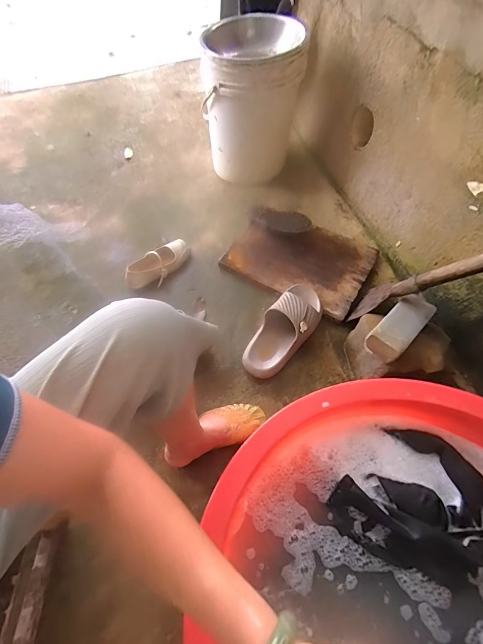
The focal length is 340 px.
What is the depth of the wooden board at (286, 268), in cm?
94.7
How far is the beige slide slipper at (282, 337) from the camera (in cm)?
80.7
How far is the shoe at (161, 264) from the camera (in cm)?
94.8
